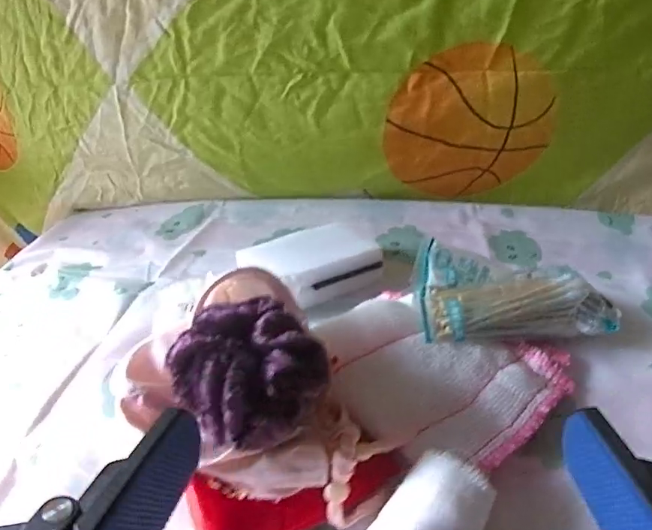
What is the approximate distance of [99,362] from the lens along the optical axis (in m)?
0.253

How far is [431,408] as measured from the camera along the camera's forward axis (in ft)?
0.603

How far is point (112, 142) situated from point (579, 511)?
0.474 meters

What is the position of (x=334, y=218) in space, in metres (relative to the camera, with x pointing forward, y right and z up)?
(0.408, 0.007, 0.041)

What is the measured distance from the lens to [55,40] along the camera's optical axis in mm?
359

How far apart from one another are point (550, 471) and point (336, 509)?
9.4cm

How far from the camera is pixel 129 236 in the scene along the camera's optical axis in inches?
16.28

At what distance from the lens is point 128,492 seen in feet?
0.251

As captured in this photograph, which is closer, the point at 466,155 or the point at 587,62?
the point at 587,62

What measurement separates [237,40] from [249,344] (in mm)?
282

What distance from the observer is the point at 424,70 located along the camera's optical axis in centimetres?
33.1

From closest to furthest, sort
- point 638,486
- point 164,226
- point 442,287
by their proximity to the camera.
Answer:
1. point 638,486
2. point 442,287
3. point 164,226

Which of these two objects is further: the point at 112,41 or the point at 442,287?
the point at 112,41

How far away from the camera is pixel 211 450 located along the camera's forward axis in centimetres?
14.8

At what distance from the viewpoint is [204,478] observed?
0.153 metres

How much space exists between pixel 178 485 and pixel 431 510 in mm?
81

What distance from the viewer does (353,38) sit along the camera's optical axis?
0.325 meters

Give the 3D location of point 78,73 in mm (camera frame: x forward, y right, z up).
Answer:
(376, -248, 187)

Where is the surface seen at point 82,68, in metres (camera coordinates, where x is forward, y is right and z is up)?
(0.372, -0.241, 0.190)

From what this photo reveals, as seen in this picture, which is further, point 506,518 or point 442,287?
point 442,287

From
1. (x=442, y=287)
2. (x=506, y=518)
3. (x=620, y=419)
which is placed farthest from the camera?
(x=442, y=287)

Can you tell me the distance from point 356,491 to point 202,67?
34.3 centimetres

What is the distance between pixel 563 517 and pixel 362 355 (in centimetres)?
11.4
